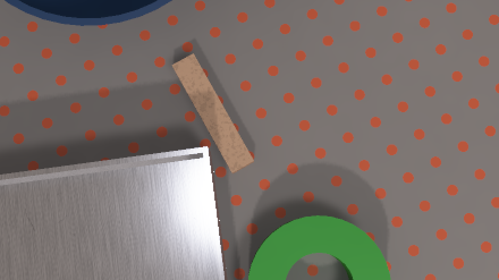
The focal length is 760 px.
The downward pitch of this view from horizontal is 83 deg.
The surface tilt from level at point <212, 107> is 0 deg.
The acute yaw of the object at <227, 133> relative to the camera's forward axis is 27 deg.
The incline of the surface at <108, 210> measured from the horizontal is 0 deg.
